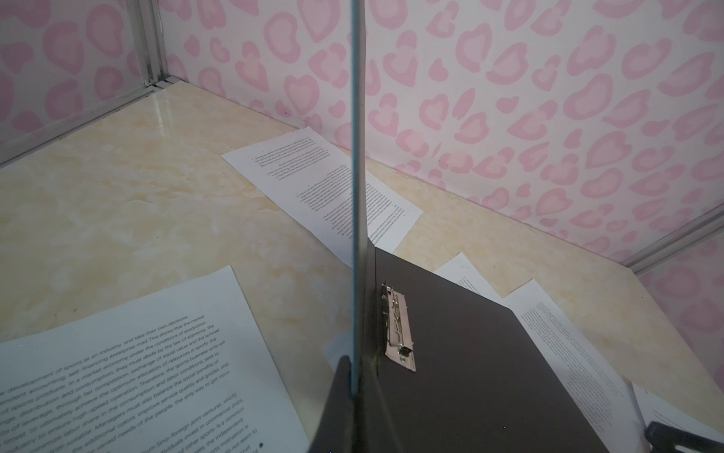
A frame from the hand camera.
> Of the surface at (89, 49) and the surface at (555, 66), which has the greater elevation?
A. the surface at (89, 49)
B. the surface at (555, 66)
B.
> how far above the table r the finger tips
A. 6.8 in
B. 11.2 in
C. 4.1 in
A.
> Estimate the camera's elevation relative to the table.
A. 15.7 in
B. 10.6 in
B.
